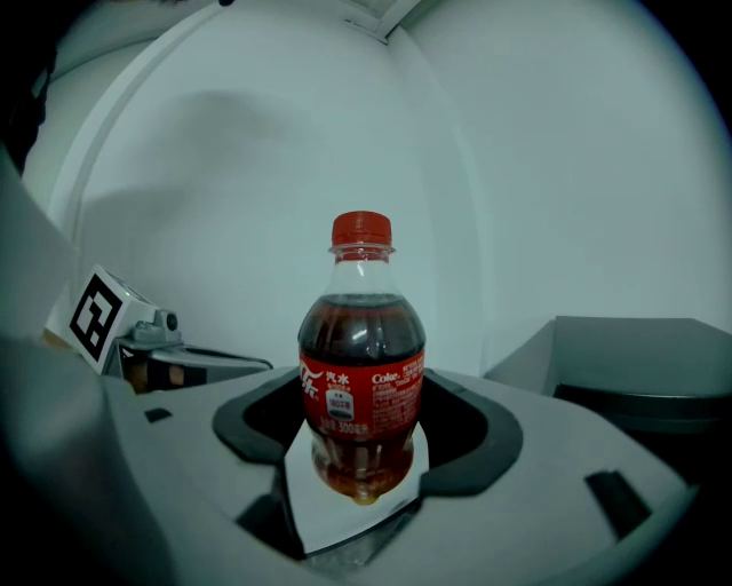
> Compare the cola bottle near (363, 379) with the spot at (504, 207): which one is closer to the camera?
I'd say the cola bottle near (363, 379).
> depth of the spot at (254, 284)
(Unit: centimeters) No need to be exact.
It's about 27 cm away.
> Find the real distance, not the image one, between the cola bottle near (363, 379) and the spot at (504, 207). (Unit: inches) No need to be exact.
It's about 21 in.
